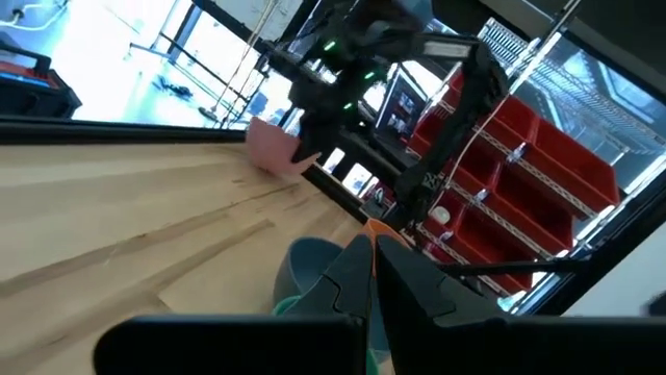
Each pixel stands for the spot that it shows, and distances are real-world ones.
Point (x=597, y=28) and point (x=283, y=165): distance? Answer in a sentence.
The actual distance between point (x=597, y=28) and point (x=283, y=165) is close to 3.051 m.
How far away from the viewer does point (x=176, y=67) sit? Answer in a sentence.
Along the camera's viewing axis, point (x=176, y=67) is 3.538 m out.
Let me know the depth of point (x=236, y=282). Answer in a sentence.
Looking through the camera, point (x=236, y=282) is about 0.359 m away.
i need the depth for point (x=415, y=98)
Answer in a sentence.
The depth at point (x=415, y=98) is 1.285 m.
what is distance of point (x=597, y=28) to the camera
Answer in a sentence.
The estimated depth of point (x=597, y=28) from the camera is 2.531 m.
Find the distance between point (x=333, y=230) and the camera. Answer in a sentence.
Point (x=333, y=230) sits 0.656 m from the camera.
